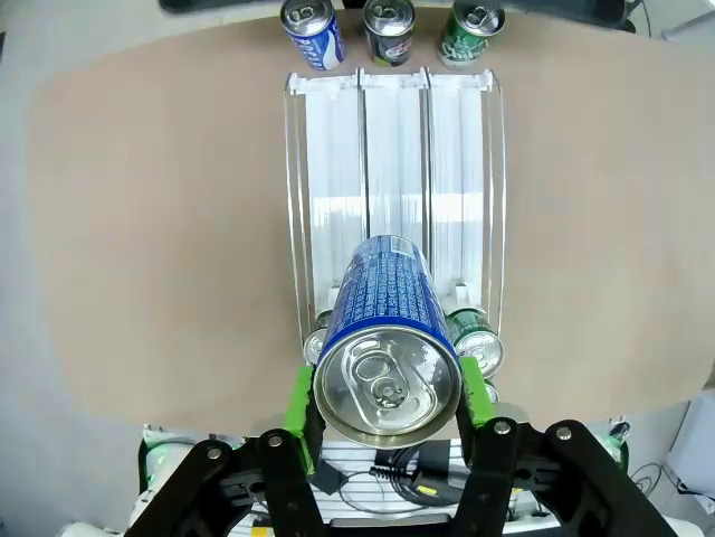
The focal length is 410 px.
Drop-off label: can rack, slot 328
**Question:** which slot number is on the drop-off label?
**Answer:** Slot 328

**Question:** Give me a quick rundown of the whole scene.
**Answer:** A gripper with green-tipped fingers holds a blue drink can over a tan tabletop. Behind it is a clear dispenser with three lanes, with more cans at its near end and three standing at the far end. Cables and black robot parts are visible at the bottom of the frame.

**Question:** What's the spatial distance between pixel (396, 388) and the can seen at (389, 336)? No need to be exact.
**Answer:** ~0.02 m

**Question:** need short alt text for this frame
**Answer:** Gripper holding a blue can near a clear three-lane rack

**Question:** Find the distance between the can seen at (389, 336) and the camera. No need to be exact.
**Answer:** ~0.13 m

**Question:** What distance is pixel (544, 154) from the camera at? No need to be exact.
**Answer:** ~0.46 m

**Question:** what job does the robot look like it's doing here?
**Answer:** Loading drink cans into a rack

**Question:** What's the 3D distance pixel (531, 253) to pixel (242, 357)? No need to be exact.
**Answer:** ~0.41 m

